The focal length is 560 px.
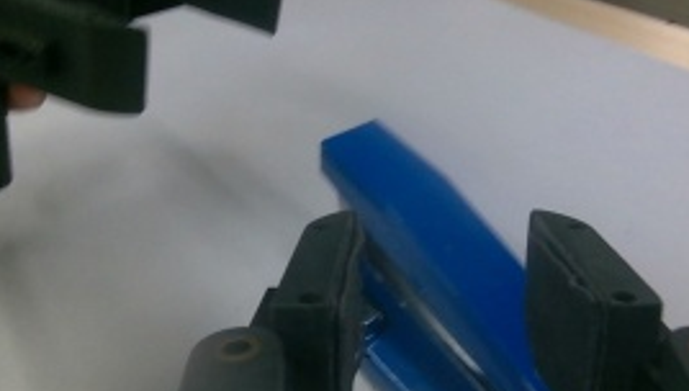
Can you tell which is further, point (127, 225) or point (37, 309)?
point (127, 225)

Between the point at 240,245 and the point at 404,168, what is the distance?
0.095 m

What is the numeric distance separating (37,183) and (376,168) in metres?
0.198

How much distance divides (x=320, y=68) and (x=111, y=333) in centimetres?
20.8

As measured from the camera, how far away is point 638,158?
0.813 ft

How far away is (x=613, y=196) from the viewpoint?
0.230 meters

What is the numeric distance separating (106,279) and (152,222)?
3.4 centimetres

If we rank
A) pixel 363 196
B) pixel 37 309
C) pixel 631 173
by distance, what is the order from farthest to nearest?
pixel 631 173
pixel 37 309
pixel 363 196

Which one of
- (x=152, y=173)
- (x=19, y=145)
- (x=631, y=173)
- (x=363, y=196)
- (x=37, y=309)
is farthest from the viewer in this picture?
(x=19, y=145)

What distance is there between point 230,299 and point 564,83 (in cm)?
21.8

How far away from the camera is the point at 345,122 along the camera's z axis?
302mm

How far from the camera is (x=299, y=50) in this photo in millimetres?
378

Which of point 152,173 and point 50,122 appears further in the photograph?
point 50,122

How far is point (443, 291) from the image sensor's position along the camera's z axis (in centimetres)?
14.5

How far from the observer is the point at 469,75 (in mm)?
327

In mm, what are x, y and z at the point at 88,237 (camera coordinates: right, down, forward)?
(-109, 19, 250)

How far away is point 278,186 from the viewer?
26.3cm

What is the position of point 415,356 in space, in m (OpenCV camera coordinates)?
(0.022, 0.049, 0.167)

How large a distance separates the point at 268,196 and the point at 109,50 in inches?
5.19

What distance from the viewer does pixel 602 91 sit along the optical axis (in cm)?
29.8

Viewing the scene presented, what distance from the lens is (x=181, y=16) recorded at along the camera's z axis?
44.9 centimetres

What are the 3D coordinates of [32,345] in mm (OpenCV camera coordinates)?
(-110, 54, 205)
